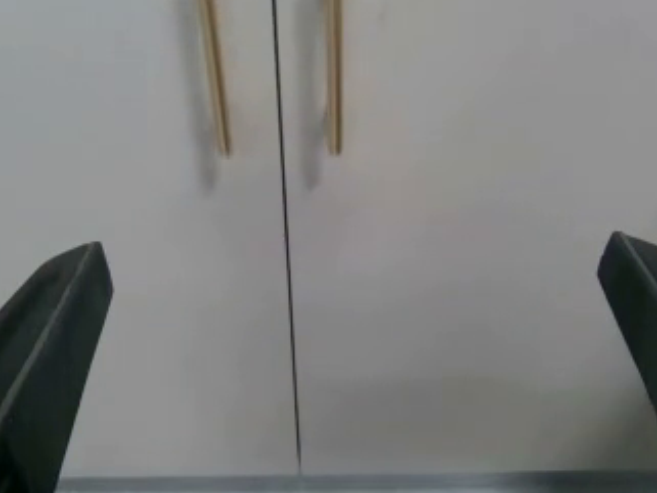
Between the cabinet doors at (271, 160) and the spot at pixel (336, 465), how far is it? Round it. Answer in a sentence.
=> The cabinet doors at (271, 160) lie at a distance from the spot at pixel (336, 465) of about 45 cm.
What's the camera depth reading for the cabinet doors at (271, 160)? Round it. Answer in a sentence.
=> The photo places the cabinet doors at (271, 160) at a depth of 53 cm.
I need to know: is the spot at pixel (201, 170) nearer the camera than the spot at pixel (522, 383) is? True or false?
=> True
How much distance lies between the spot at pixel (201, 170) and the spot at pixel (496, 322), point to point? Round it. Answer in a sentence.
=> Measured point to point, the spot at pixel (201, 170) and the spot at pixel (496, 322) are 33 cm apart.
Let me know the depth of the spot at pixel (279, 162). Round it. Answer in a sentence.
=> The spot at pixel (279, 162) has a depth from the camera of 53 cm.
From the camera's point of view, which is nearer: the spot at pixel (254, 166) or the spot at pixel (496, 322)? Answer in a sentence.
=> Looking at the spot at pixel (254, 166) and the spot at pixel (496, 322), the camera sits closer to the spot at pixel (254, 166).
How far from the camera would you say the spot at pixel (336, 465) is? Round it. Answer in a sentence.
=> The spot at pixel (336, 465) has a depth from the camera of 82 cm.
